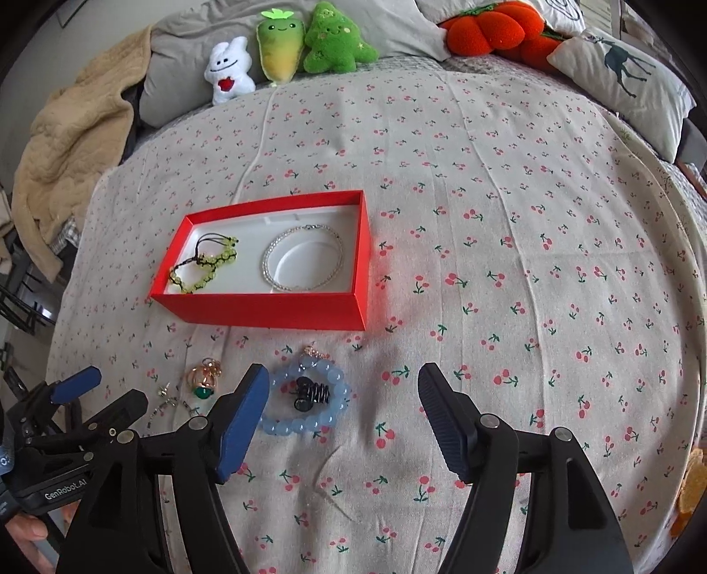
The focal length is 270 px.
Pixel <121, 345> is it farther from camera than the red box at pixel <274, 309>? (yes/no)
Yes
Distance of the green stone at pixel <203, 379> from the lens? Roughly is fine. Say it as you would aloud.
Two hundred two millimetres
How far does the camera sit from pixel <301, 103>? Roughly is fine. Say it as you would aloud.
Three hundred forty-five millimetres
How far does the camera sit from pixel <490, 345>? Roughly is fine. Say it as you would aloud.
One hundred seventy-three millimetres
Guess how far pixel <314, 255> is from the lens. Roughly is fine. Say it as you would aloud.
Two hundred three millimetres
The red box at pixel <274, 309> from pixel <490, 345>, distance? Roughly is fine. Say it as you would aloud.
One hundred fifty-five millimetres
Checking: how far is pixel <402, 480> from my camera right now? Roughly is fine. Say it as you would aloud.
One hundred thirty-nine millimetres
